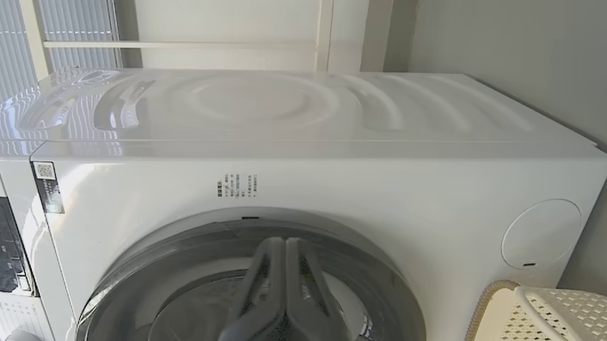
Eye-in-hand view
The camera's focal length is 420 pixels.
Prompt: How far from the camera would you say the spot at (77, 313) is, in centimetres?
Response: approx. 51.6 centimetres

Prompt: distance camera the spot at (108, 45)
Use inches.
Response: approx. 44.3 inches

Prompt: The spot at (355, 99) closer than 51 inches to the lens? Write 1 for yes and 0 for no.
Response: 1

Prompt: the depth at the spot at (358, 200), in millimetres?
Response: approx. 484 millimetres

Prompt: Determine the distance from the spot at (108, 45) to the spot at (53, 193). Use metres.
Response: approx. 0.822 metres

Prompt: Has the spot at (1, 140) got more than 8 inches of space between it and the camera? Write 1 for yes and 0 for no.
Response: 1

